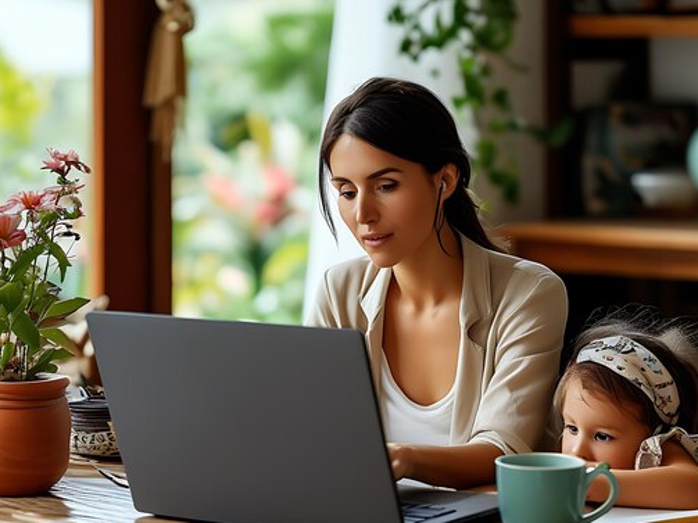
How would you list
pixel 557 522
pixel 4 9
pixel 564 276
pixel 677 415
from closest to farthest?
pixel 557 522 → pixel 677 415 → pixel 4 9 → pixel 564 276

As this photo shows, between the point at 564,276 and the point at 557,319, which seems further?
the point at 564,276

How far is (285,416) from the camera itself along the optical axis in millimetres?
2384

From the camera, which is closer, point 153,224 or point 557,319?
point 557,319

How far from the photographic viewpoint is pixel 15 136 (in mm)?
4926

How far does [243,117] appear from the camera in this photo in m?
6.34

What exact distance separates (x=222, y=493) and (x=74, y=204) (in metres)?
0.47

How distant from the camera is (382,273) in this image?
10.5 ft

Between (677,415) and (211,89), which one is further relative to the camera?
(211,89)

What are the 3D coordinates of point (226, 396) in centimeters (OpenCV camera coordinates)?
(-13, 15, 243)

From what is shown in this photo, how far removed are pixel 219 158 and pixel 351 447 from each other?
12.7ft

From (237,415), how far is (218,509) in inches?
5.4

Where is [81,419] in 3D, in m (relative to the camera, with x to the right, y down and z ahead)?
(-0.37, 0.22, 3.06)

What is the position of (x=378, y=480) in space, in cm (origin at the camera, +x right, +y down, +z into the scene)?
(3, 23, 232)

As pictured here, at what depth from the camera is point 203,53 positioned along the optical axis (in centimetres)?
595

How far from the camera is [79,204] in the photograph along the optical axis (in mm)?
2729

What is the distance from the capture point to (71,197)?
2.74 m

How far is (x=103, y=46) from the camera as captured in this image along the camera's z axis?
4.95 meters

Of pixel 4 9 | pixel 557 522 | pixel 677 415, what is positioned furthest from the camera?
pixel 4 9

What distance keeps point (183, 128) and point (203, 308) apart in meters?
0.97

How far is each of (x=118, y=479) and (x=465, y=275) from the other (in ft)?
1.90

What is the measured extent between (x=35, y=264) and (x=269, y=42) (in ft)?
11.9

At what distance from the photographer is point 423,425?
309cm
